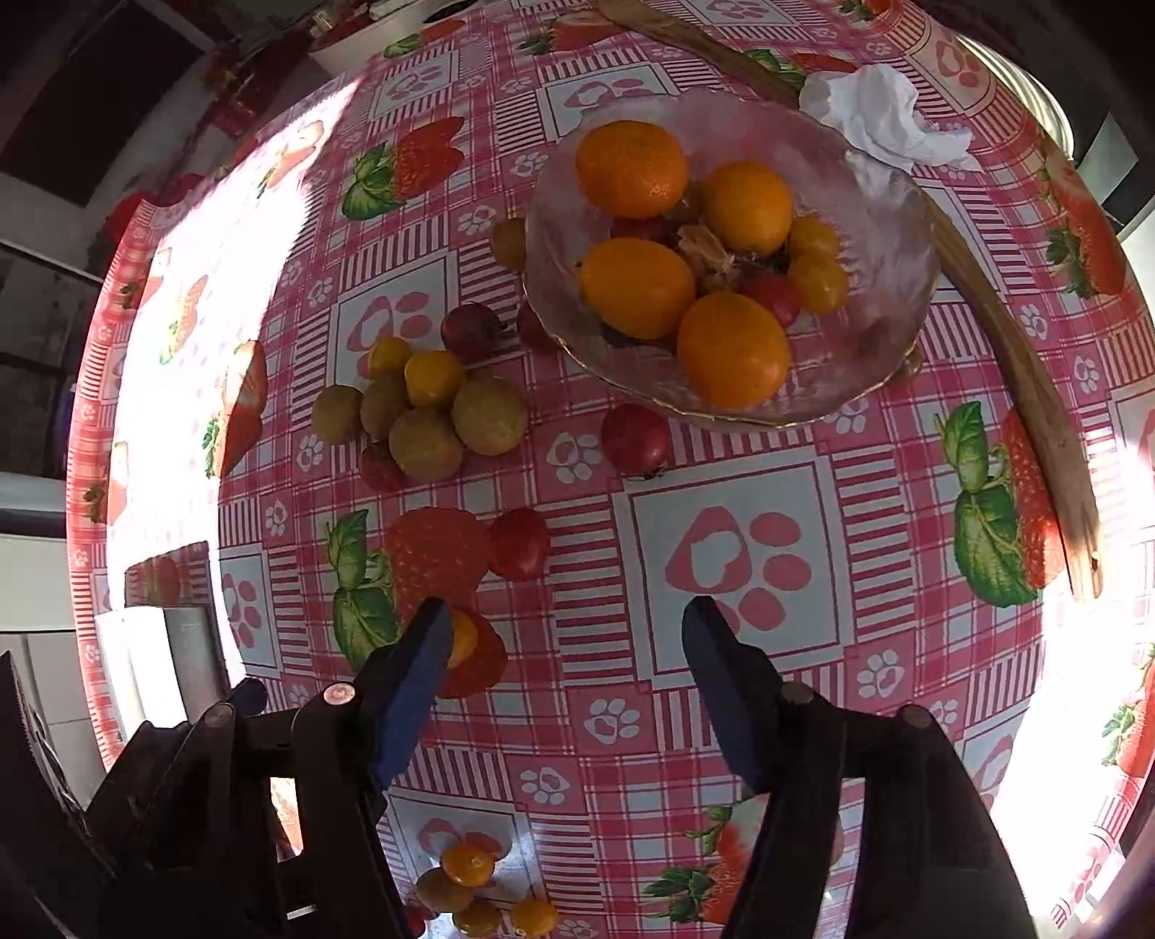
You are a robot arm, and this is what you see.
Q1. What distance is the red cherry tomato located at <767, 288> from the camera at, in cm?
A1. Roughly 12.0 centimetres.

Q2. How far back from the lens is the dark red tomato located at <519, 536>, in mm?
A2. Around 139 millimetres.

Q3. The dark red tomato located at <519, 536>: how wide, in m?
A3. Something like 0.019 metres.

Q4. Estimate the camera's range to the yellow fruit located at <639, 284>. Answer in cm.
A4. The depth is 11.9 centimetres.

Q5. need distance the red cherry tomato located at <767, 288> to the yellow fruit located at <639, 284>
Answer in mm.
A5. Close to 42 millimetres.

